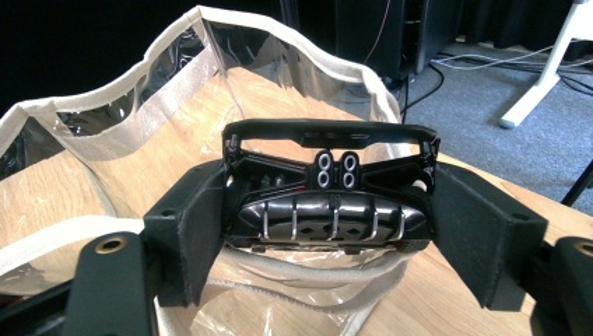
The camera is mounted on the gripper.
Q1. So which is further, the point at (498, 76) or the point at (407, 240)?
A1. point at (498, 76)

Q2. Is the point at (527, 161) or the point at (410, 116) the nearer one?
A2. point at (527, 161)

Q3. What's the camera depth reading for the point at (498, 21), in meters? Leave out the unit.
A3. 1.68

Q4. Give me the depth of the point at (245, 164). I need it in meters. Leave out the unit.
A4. 0.10

